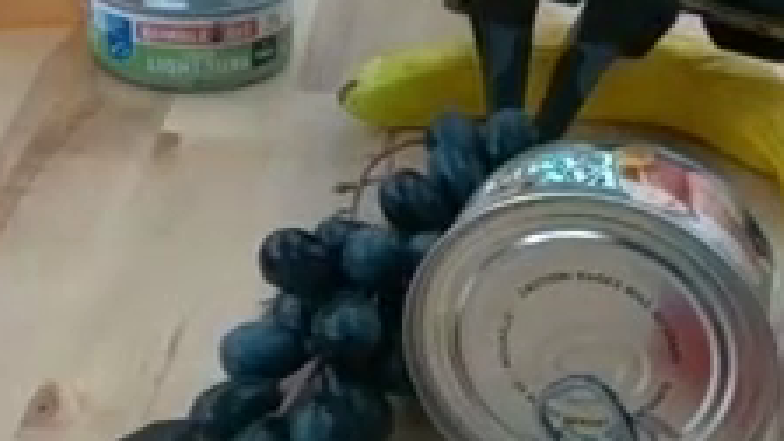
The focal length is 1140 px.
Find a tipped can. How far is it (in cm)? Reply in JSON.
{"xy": [589, 323], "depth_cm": 24.8}
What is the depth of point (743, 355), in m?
0.242
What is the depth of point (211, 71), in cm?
45.2
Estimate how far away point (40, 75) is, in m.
0.453
